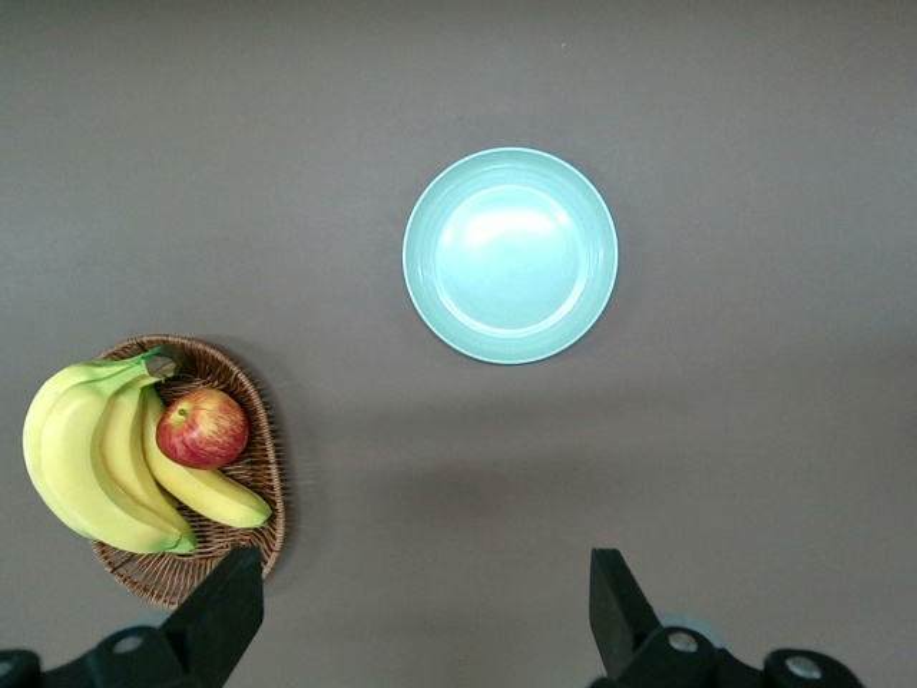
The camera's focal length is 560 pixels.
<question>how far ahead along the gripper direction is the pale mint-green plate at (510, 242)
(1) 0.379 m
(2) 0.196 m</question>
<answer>(1) 0.379 m</answer>
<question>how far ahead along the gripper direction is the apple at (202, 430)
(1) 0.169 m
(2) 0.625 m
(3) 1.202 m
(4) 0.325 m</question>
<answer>(4) 0.325 m</answer>
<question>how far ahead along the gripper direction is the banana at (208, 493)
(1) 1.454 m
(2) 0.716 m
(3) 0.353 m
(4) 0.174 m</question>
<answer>(3) 0.353 m</answer>
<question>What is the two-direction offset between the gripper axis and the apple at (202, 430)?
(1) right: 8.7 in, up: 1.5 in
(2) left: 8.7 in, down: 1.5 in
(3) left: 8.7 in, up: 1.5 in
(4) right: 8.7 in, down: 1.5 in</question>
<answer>(2) left: 8.7 in, down: 1.5 in</answer>
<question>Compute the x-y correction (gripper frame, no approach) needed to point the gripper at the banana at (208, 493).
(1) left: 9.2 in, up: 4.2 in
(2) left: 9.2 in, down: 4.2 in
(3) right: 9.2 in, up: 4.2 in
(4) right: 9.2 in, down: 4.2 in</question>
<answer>(2) left: 9.2 in, down: 4.2 in</answer>
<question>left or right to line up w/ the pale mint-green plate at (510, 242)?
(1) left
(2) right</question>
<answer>(2) right</answer>
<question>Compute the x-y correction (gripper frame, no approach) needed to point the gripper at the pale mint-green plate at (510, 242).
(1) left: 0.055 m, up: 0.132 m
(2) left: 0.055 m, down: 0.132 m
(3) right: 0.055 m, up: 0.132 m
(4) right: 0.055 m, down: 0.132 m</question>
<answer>(3) right: 0.055 m, up: 0.132 m</answer>
